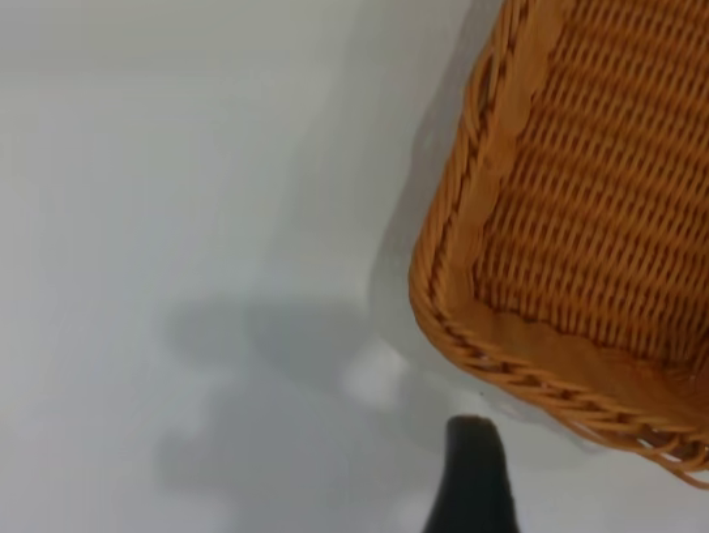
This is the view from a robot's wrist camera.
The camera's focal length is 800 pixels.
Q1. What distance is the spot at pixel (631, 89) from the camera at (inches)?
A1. ~16 in

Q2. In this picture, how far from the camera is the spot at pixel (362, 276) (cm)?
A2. ~41 cm

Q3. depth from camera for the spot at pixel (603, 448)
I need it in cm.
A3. ~41 cm

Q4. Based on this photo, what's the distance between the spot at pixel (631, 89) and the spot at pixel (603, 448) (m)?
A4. ~0.19 m

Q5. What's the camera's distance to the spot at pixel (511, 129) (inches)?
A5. ~15 in

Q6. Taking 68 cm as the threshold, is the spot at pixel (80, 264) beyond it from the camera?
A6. No

